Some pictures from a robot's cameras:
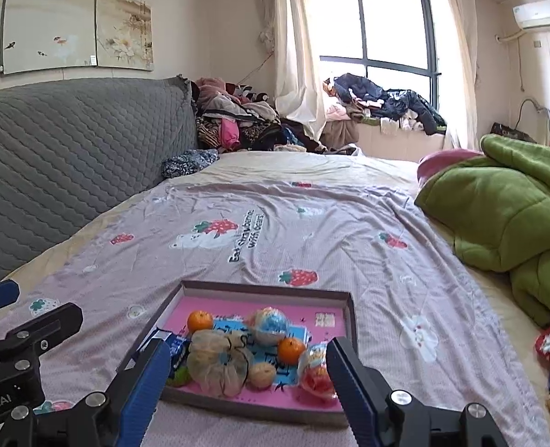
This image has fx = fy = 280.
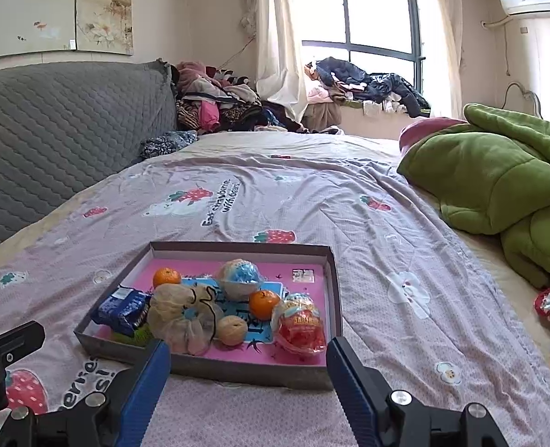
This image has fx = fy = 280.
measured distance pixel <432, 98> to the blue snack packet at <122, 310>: 134 in
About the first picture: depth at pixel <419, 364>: 12 in
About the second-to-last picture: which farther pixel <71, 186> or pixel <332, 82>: Pixel <332, 82>
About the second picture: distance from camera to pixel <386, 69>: 114 in
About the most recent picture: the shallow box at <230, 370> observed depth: 9 in
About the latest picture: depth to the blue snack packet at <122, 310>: 11 in
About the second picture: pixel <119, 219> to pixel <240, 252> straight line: 14 in
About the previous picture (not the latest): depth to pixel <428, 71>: 108 in
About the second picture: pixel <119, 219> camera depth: 23 in
